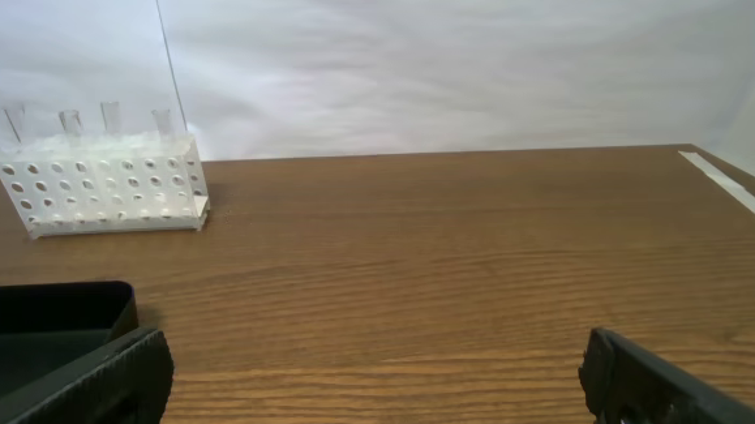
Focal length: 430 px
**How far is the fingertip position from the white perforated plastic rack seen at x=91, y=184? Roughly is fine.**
about 43 centimetres

